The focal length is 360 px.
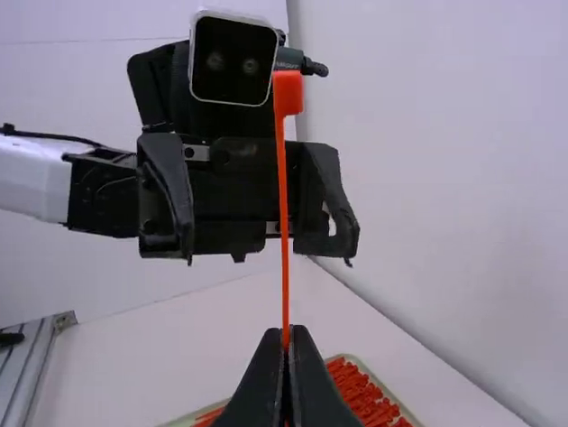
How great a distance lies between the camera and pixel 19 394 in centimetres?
57.7

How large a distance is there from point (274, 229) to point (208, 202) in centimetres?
4.3

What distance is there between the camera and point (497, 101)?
474 mm

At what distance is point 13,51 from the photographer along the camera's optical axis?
2.154 ft

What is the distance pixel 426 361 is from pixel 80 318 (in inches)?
29.86

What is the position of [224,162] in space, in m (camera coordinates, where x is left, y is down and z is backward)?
(0.033, -0.028, -0.199)

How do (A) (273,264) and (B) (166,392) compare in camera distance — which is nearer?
(B) (166,392)

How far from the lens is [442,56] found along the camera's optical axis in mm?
536

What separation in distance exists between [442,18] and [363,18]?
0.18 meters

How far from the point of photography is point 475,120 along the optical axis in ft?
1.66

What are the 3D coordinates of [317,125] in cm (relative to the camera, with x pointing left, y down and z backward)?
(-8.4, -21.7, -88.1)

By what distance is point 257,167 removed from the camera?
8.03 inches

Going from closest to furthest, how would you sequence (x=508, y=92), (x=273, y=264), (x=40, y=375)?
(x=508, y=92) < (x=40, y=375) < (x=273, y=264)

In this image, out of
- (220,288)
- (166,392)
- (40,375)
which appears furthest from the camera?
(220,288)

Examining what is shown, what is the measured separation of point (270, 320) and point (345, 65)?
1.857 ft

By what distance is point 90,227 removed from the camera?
0.26m

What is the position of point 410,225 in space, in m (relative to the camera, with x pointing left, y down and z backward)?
(-0.240, 0.022, -0.666)

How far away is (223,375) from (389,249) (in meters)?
0.41

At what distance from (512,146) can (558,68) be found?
10.1 cm

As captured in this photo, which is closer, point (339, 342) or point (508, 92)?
point (508, 92)

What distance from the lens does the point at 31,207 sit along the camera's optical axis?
0.825 feet

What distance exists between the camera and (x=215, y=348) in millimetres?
697

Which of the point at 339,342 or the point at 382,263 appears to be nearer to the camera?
the point at 339,342
